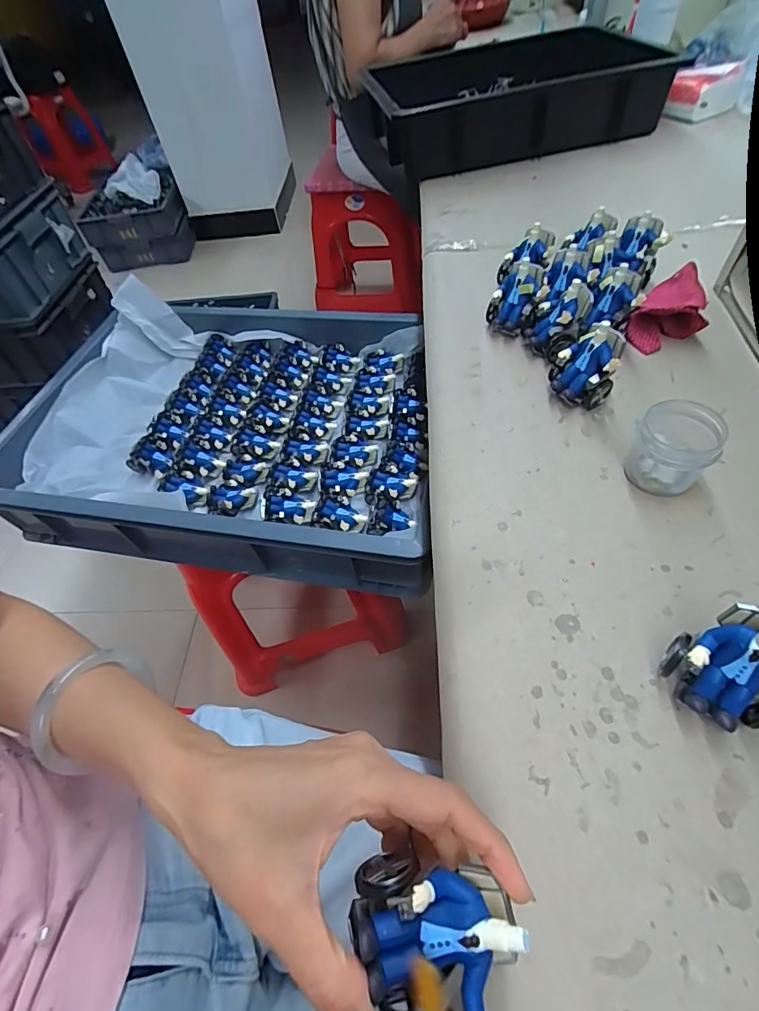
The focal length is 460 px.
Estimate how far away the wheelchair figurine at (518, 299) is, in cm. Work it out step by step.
Edge pixels: (530, 261), (498, 332)
Real size ~ 7.6 cm
Size in pixels = sqrt((530 - 498)**2 + (332 - 261)**2) = 78 px
Depth = focal length * real size / size in pixels = 460 * 7.6 / 78 = 44.8 cm
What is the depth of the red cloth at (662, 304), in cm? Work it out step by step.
Edge pixels: (629, 343), (704, 289)
Real size ~ 8.6 cm
Size in pixels = sqrt((704 - 629)**2 + (343 - 289)**2) = 92 px
Depth = focal length * real size / size in pixels = 460 * 8.6 / 92 = 43.0 cm
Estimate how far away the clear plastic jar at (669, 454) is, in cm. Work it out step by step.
Edge pixels: (628, 449), (724, 449)
Real size ~ 6.9 cm
Size in pixels = 724 - 628 = 96 px
Depth = focal length * real size / size in pixels = 460 * 6.9 / 96 = 33.1 cm
